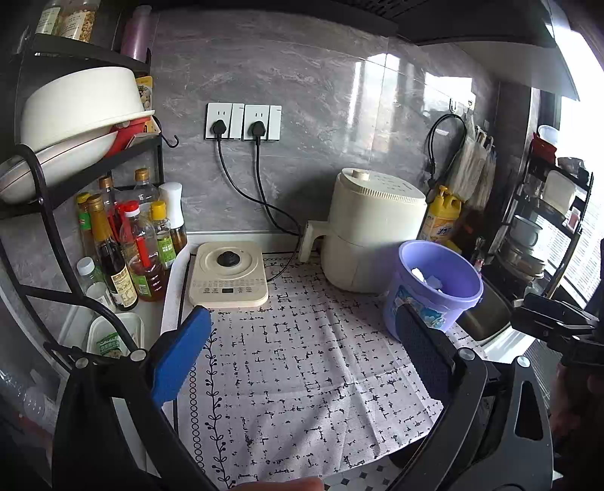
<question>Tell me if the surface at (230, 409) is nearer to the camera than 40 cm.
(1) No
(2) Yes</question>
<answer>2</answer>
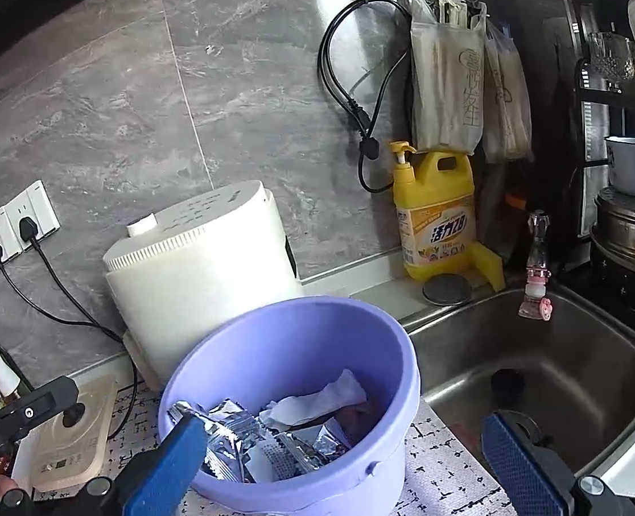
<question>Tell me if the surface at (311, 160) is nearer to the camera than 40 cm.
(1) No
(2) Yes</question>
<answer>1</answer>
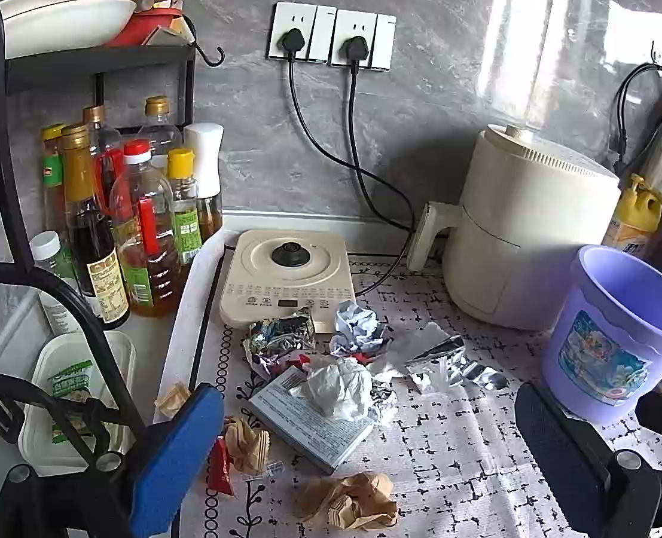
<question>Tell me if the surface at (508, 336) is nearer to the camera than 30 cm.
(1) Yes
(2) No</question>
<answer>2</answer>
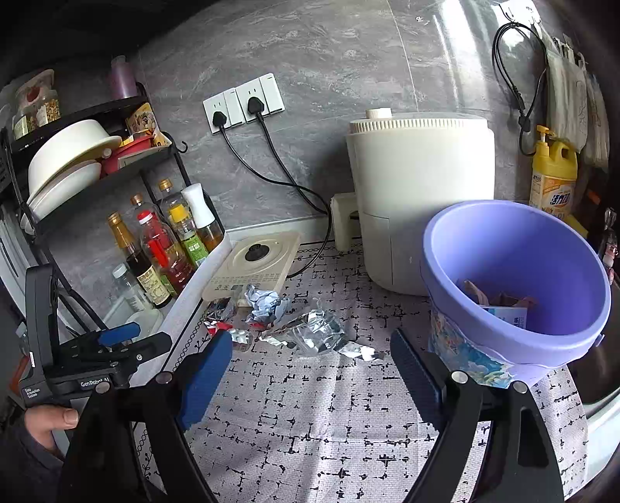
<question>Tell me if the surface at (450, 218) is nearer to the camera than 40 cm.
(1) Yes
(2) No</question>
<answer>1</answer>
